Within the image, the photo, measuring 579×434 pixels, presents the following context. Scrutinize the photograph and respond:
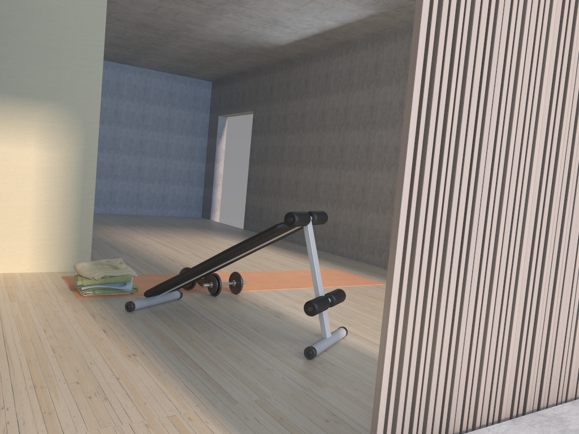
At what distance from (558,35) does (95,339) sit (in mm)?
2427

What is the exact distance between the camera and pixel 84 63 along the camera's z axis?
4.03 metres

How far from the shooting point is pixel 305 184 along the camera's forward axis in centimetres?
724

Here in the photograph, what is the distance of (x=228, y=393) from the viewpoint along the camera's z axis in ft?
6.92

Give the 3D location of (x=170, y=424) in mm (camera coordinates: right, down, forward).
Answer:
(-429, 747, 1807)

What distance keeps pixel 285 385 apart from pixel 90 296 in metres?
1.79

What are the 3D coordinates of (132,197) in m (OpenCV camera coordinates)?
(-3.00, -0.37, 9.56)

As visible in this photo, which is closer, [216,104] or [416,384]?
[416,384]

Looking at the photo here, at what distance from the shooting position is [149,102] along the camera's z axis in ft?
31.3

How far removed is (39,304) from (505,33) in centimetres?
298

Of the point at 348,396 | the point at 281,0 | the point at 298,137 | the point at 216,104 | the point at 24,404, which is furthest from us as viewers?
the point at 216,104

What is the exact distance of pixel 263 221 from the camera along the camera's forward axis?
820 centimetres

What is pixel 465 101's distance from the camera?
4.18 ft

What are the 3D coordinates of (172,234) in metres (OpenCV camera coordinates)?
(-1.68, 0.25, 7.18)

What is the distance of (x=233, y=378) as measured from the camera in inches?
89.2

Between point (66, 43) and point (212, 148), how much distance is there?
20.0 ft

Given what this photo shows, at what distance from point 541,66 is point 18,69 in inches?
146

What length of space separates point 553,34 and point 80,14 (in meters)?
3.66

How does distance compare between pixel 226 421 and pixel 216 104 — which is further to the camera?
pixel 216 104

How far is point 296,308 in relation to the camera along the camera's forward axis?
3.63 meters

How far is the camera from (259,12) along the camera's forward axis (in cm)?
564

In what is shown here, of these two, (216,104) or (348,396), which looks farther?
(216,104)

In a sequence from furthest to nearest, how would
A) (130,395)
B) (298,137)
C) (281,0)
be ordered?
1. (298,137)
2. (281,0)
3. (130,395)
